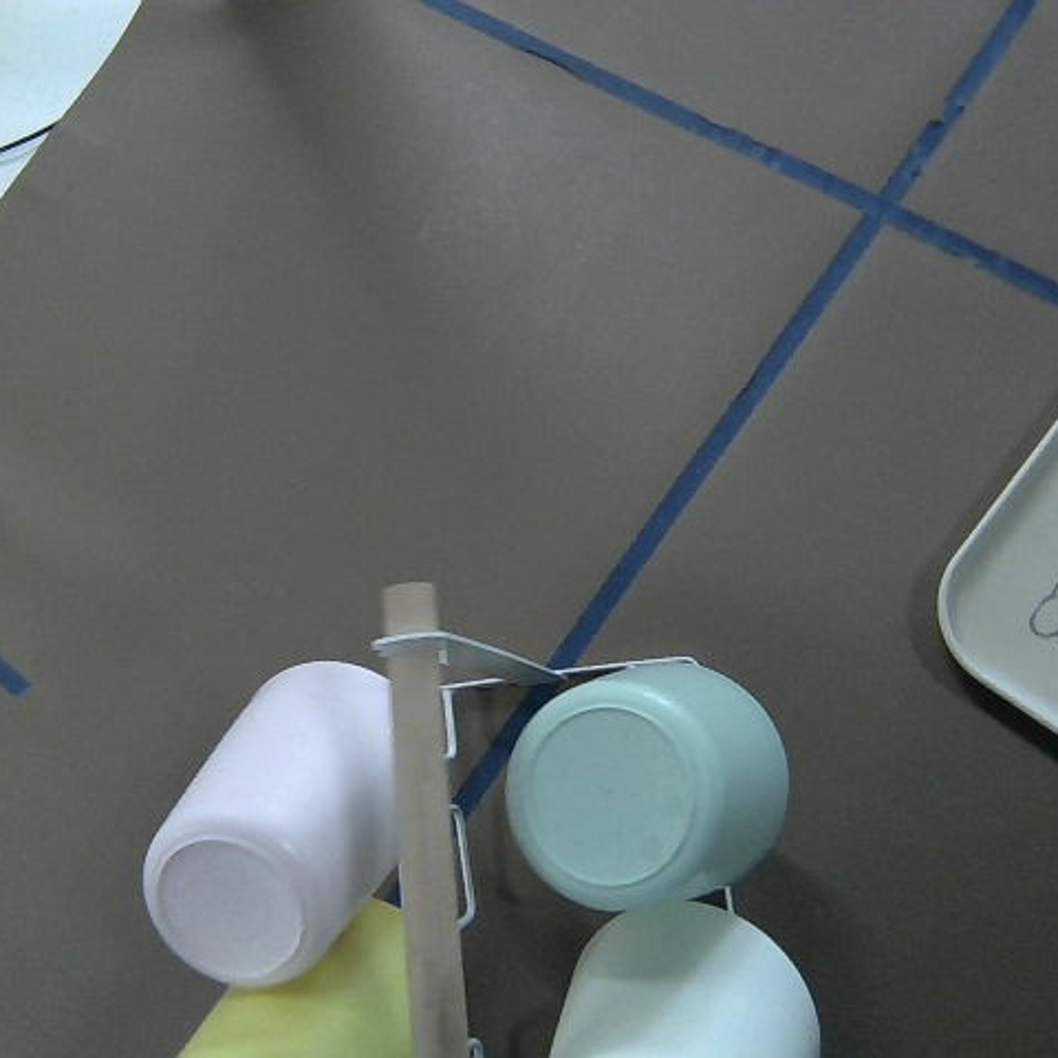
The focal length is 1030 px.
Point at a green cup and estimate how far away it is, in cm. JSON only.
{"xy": [646, 776], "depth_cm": 25.7}
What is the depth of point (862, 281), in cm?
36.7
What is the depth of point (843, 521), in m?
0.363
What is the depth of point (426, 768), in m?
0.241
